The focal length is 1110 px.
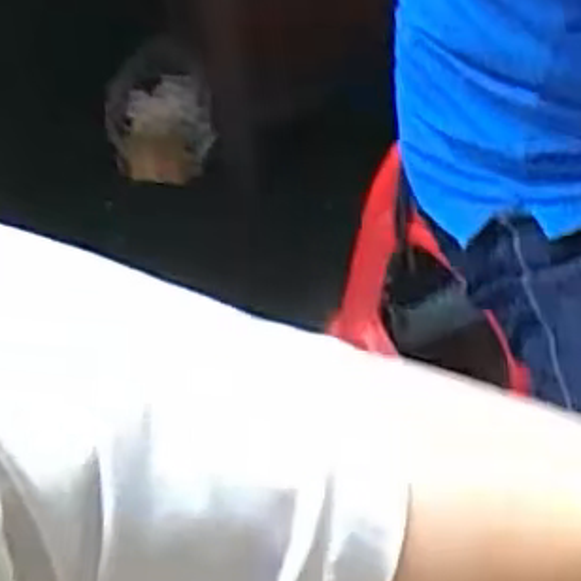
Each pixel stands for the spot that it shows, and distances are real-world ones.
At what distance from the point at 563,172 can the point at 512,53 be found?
0.096m

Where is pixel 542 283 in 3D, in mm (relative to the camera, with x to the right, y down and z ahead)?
(180, -4, 784)

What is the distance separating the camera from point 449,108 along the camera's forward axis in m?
0.789

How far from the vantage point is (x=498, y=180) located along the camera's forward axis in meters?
0.779

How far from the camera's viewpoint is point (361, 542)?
0.291 meters

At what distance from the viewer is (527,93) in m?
0.716

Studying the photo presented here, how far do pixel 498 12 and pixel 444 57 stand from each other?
3.30 inches

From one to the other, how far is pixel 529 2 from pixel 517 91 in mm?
77

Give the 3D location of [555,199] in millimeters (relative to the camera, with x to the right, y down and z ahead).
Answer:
(187, -64, 769)

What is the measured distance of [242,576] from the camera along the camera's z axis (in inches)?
10.76

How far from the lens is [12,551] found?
0.245 meters

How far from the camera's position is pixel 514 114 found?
28.85 inches

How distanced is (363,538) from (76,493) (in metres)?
0.080

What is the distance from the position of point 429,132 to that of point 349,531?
22.54 inches

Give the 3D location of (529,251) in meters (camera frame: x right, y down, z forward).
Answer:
(0.169, -0.027, 0.776)

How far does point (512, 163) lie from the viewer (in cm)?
75.8

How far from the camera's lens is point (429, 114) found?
814 mm
